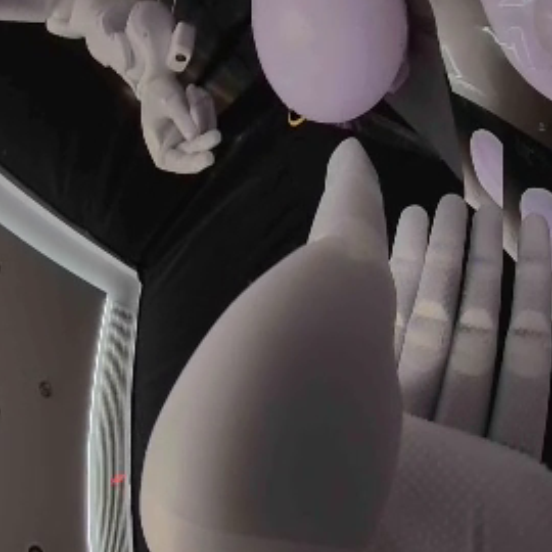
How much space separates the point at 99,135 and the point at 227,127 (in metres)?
0.702

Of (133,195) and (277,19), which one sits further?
(133,195)

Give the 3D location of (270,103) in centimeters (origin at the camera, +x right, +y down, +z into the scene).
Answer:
(-4.6, -72.4, 135.7)

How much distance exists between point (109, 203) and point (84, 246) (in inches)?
11.90

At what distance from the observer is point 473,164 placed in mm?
249

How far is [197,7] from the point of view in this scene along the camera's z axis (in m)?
1.011

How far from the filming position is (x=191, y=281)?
1.404m

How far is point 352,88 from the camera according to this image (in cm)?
22.9

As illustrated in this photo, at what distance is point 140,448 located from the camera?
1.294m

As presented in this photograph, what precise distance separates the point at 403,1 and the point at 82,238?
1982mm

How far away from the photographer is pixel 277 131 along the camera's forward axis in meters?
1.280

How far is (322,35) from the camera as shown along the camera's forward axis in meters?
0.201

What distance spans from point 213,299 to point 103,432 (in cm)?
89.4

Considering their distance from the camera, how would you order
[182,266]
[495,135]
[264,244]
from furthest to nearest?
1. [182,266]
2. [264,244]
3. [495,135]

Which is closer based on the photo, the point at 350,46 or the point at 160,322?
the point at 350,46

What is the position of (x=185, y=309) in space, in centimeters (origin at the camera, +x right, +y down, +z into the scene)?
(-45.8, 13.3, 136.6)

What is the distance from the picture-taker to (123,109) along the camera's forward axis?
121.2 centimetres

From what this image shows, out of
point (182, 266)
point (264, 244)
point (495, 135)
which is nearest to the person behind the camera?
point (495, 135)

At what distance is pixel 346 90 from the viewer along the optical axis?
0.231 metres

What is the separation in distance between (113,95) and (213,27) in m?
0.549

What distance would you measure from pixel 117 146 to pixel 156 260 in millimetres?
679

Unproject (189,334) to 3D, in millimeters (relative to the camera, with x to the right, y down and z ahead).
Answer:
(-411, 216, 1276)

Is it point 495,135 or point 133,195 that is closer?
point 495,135
